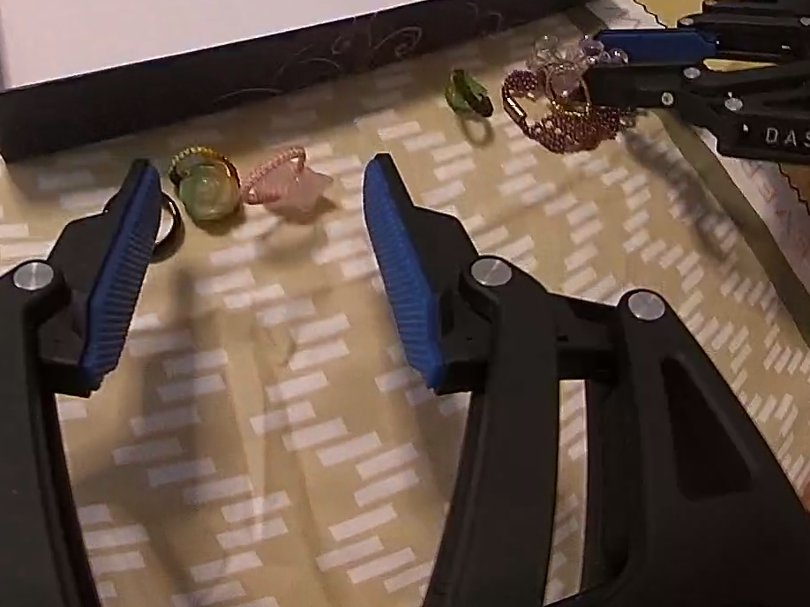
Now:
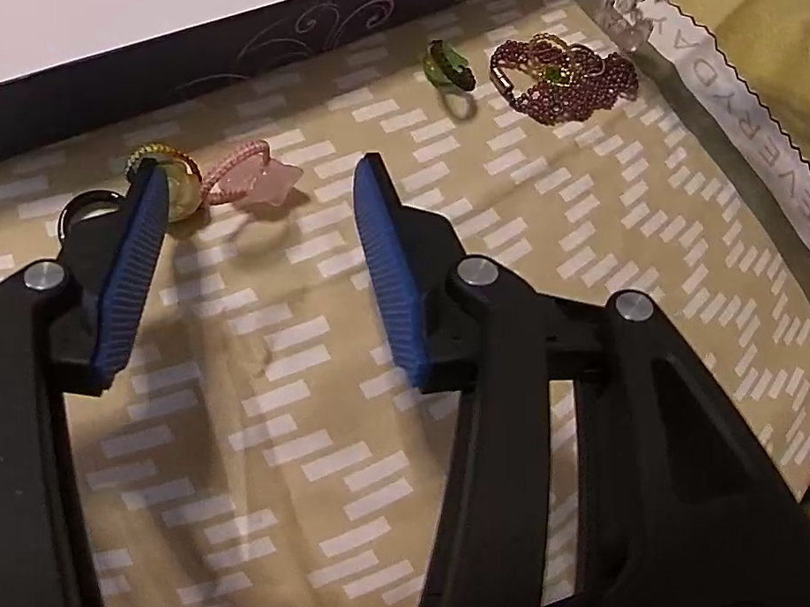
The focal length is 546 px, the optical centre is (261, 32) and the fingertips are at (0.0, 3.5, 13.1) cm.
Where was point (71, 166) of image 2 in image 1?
[115, 163]
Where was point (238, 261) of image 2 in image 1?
[268, 259]
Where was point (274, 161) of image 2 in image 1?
[307, 169]
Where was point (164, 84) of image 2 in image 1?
[207, 93]
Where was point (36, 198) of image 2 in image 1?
[80, 191]
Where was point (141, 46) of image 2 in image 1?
[187, 56]
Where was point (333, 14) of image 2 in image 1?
[366, 39]
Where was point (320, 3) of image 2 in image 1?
[355, 28]
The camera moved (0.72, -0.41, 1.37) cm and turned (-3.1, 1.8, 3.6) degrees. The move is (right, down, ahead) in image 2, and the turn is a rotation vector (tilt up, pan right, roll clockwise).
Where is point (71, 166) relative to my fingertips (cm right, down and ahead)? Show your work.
In image 1: (115, 163)
Lens distortion: too large to triangulate
Depth by eye ≈ 14.5 cm
Right of the camera ≈ -5.4 cm
Down from the camera ≈ 3.8 cm
Offset = (right, down, depth) - fingertips = (-5.4, 3.8, 14.5) - (0.0, 3.5, 13.1) = (-5.4, 0.3, 1.4) cm
Is that point where the fingertips would close? no
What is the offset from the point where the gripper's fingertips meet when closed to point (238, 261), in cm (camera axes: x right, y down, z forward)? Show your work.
In image 1: (268, 259)
Lens distortion: small
With the camera's turn undone = (268, 259) rotated by (3.1, -1.8, -3.6) degrees = (264, 225)
Parallax in y = 225 - 261 = -36 px
Pixels from centre = 225 - 32 = 193 px
Depth = (focal length * move down - pixels from centre * move ahead) / parallax = (546 * (-0.41) - 193 * 1.37) / (-36) = (-223.86 - 264.41) / (-36) = -488.27 / (-36) = 13.6 cm
Right of the camera ≈ -0.6 cm
Down from the camera ≈ 6.1 cm
Offset = (right, down, depth) - fingertips = (-0.6, 6.1, 13.6) - (0.0, 3.5, 13.1) = (-0.6, 2.6, 0.5) cm
Is that point where the fingertips would close? no
